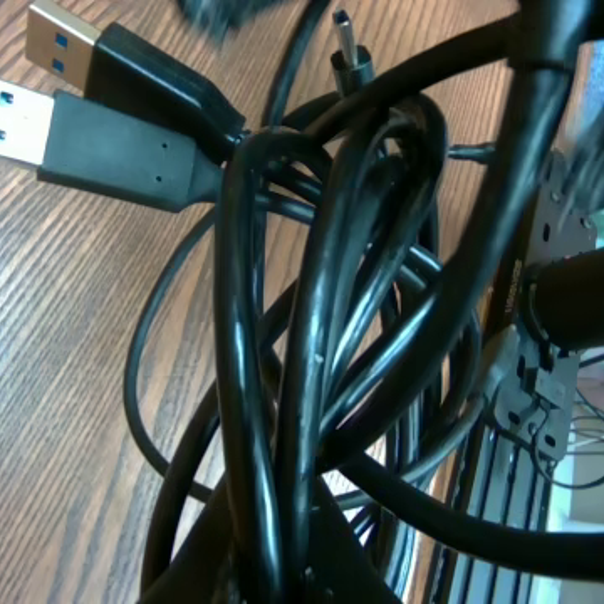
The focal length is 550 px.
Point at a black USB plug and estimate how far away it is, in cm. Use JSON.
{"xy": [93, 150], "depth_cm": 8.9}
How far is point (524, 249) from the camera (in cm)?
38.2
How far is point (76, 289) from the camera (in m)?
0.26
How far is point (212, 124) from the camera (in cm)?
9.9
